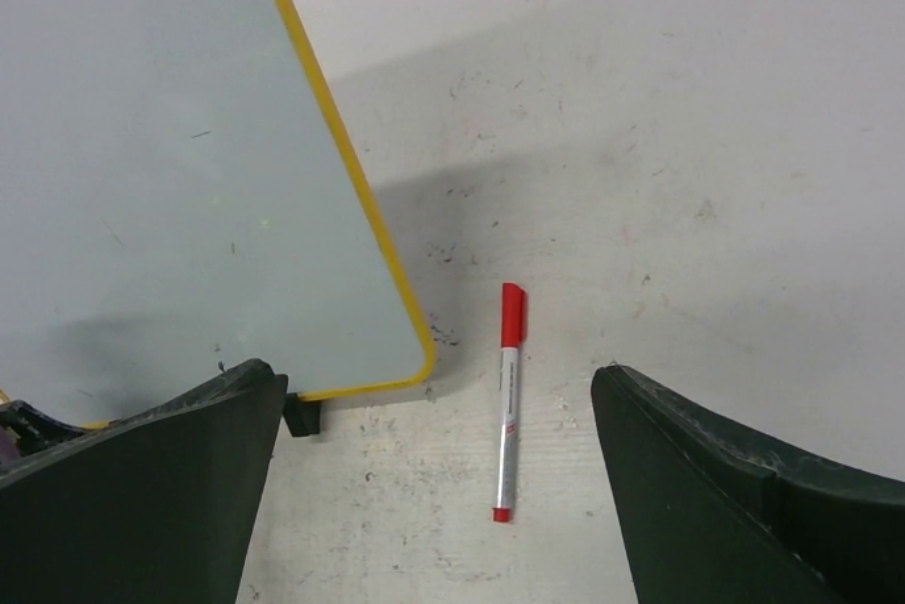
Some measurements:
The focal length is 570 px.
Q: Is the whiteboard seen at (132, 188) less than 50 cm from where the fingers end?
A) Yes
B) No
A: A)
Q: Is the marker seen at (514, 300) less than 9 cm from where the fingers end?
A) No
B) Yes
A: A)
